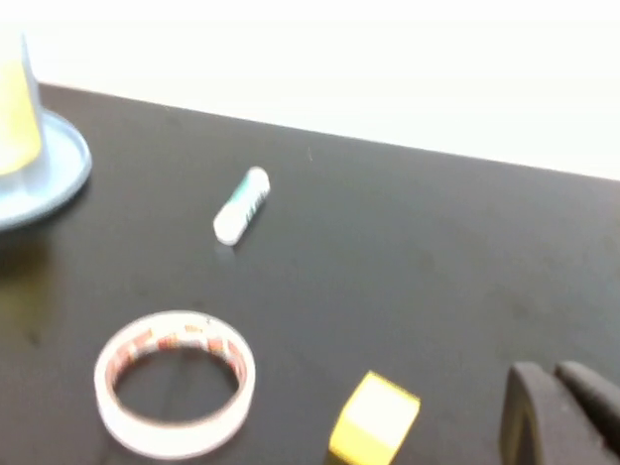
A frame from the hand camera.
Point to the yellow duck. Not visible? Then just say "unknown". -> unknown
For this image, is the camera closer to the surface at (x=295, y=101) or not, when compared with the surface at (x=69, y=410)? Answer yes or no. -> no
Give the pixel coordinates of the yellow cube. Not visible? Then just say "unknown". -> (x=374, y=423)
